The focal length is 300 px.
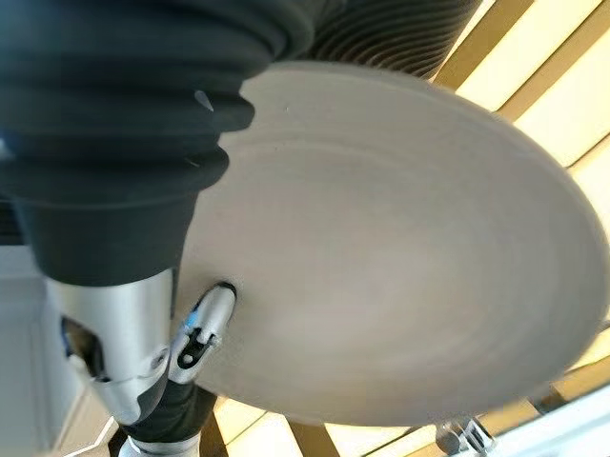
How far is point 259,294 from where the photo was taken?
190 millimetres

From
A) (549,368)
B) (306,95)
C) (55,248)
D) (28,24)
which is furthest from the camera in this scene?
(549,368)

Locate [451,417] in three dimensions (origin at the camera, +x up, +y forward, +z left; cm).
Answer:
(-10.7, 18.5, -9.9)

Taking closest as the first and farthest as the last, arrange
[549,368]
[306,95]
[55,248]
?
[55,248] < [306,95] < [549,368]

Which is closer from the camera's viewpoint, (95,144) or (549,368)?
(95,144)

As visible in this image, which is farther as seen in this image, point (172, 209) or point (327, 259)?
point (327, 259)

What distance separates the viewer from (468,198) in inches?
4.88

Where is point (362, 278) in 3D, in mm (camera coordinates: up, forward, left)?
(-20, 171, -41)

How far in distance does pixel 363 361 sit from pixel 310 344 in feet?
0.121

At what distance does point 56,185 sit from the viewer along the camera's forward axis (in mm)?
56

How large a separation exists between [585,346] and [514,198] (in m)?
0.081

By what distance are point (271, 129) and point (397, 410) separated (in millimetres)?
188

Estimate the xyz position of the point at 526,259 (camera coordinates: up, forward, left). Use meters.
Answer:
(-0.007, 0.129, -0.101)

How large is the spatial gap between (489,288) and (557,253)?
35 millimetres

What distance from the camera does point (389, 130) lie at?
0.112 meters

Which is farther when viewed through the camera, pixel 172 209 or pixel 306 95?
pixel 306 95

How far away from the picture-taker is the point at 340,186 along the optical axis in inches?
5.60

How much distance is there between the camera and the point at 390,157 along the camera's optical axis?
0.403 ft

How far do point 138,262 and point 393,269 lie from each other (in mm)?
131

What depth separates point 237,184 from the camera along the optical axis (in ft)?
0.469

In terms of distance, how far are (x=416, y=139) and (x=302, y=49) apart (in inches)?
2.22

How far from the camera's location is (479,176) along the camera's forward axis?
0.372 ft

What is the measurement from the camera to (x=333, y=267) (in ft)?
0.556
